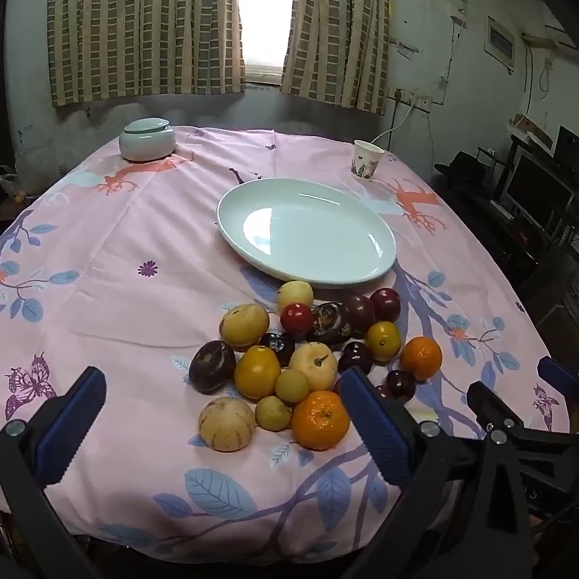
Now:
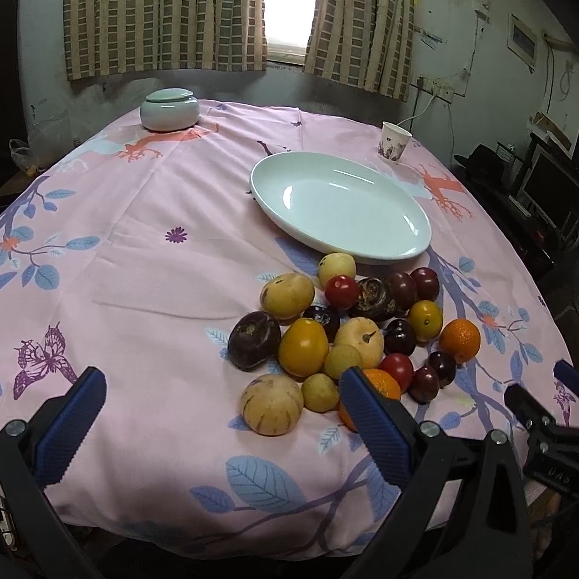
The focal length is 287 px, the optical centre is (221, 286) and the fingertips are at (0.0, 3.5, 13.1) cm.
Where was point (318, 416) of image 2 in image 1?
[271, 434]
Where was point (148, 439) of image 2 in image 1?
[117, 452]
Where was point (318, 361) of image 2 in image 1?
[269, 385]
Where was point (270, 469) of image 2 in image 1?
[224, 481]
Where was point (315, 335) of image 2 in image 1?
[266, 361]
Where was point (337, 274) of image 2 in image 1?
[292, 302]
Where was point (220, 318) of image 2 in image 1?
[184, 346]
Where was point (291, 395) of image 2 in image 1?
[241, 416]
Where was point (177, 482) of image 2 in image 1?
[142, 490]
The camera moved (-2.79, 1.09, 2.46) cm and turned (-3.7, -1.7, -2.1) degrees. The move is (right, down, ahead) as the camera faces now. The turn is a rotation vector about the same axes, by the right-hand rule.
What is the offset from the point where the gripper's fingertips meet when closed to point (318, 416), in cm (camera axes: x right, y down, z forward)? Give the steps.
Same point in image 1: (271, 434)
Lens distortion: too large to triangulate
Estimated depth ≈ 18.0 cm
Right of the camera ≈ 6.9 cm
Down from the camera ≈ 9.2 cm
From the fingertips = (right, down, depth) − fingertips = (6.9, 9.2, 18.0) − (0.0, 3.5, 13.1) = (6.9, 5.7, 4.9) cm
Between the fingers? no
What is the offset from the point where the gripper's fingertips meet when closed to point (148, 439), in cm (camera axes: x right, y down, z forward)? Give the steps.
Same point in image 1: (117, 452)
Lens distortion: too large to triangulate
Estimated depth ≈ 16.1 cm
Right of the camera ≈ -4.7 cm
Down from the camera ≈ 9.8 cm
From the fingertips = (right, down, depth) − fingertips = (-4.7, 9.8, 16.1) − (0.0, 3.5, 13.1) = (-4.7, 6.3, 3.0) cm
Between the fingers? no
